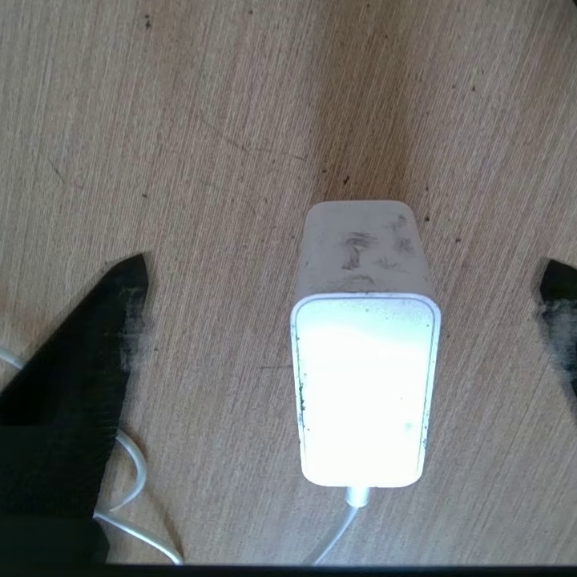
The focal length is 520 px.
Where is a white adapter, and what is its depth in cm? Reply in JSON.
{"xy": [367, 311], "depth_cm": 9.3}
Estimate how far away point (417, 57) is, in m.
0.133
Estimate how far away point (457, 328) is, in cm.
15.8
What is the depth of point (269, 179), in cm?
14.6
